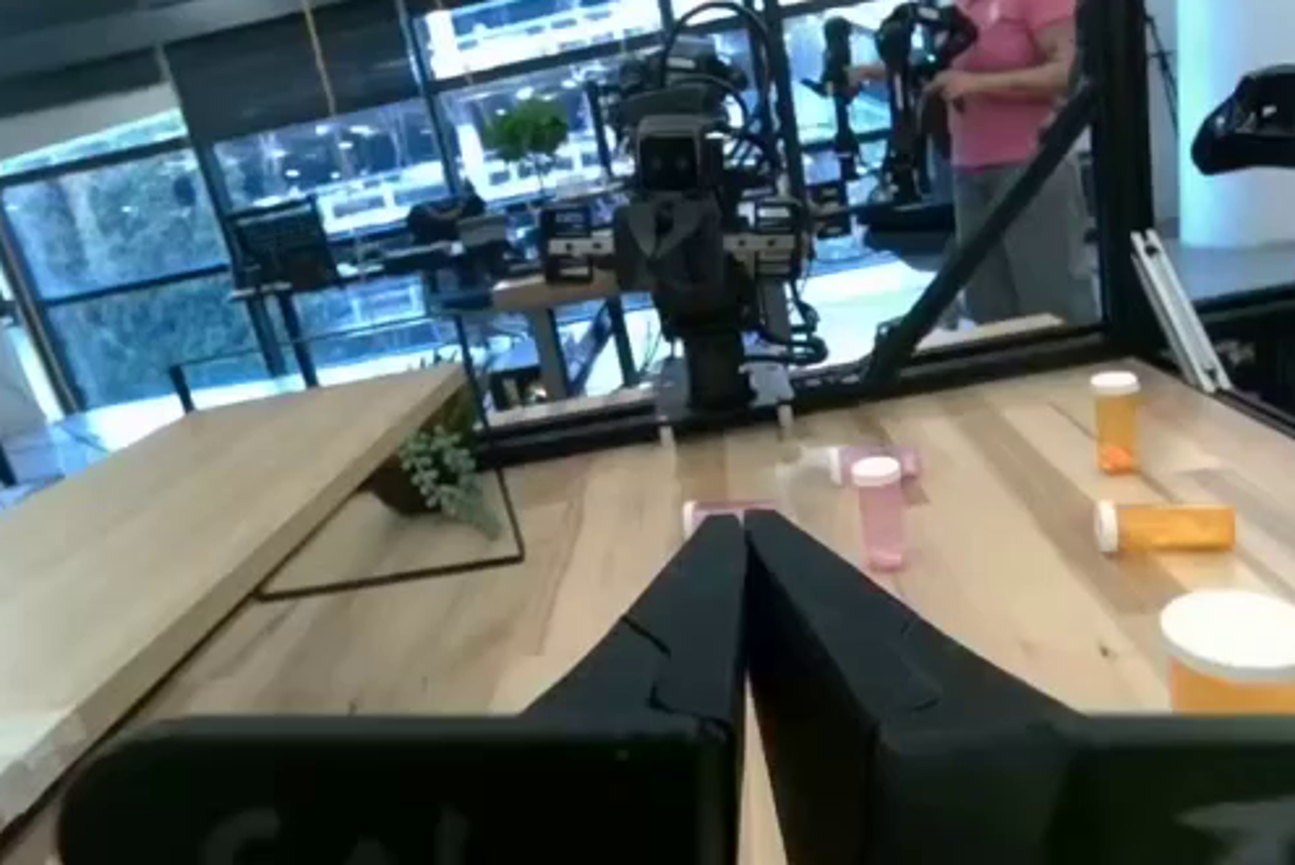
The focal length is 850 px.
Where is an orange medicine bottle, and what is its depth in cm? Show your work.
Position in the image: (1116, 385)
Opposite edges: (1116, 372), (1116, 474)
Apparent size = 474 − 372 = 102 px
Physical size ≈ 6.7 cm
Depth = focal length × physical size / apparent size = 850 × 6.7 / 102 = 55.8 cm
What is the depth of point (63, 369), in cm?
429.2
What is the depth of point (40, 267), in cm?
418.6
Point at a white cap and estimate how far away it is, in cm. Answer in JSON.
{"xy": [1244, 638], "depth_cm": 27.3}
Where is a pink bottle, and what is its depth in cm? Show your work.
Position in the image: (878, 474)
Opposite edges: (875, 457), (885, 569)
Apparent size = √((885 − 875)² + (569 − 457)²) = 112 px
Physical size ≈ 6.6 cm
Depth = focal length × physical size / apparent size = 850 × 6.6 / 112 = 50.1 cm
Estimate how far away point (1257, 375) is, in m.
0.730
